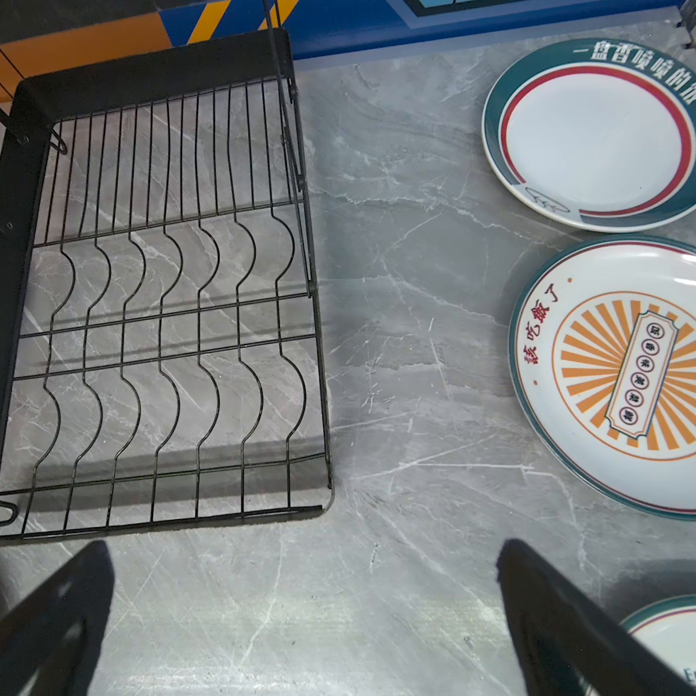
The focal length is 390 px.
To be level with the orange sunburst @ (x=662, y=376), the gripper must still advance 20.0 centimeters.
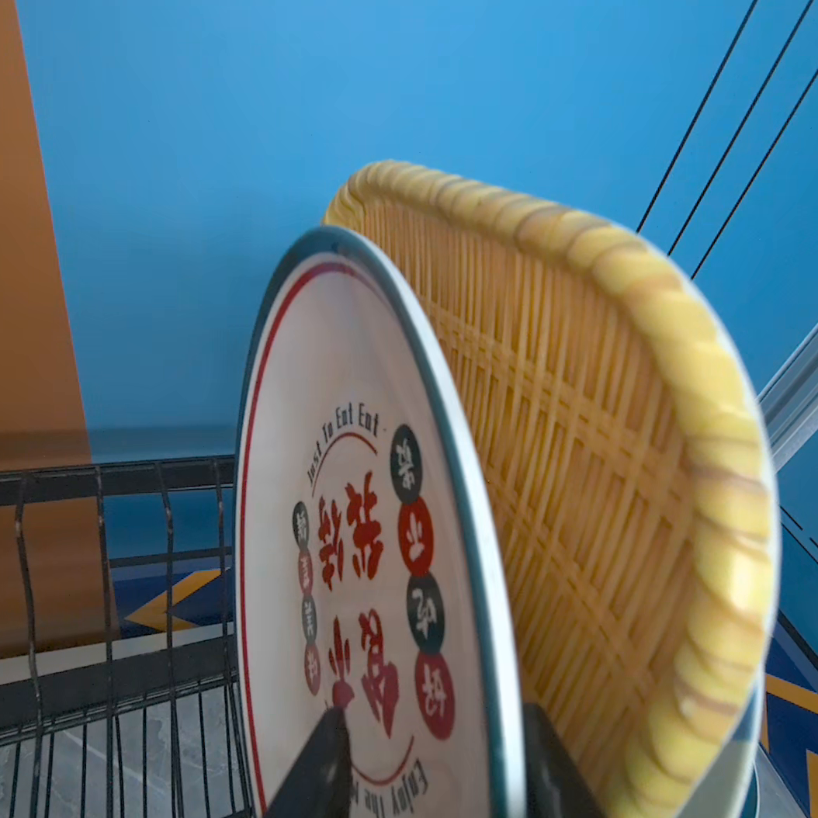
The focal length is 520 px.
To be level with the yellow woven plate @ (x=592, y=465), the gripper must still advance 2.9 centimeters.
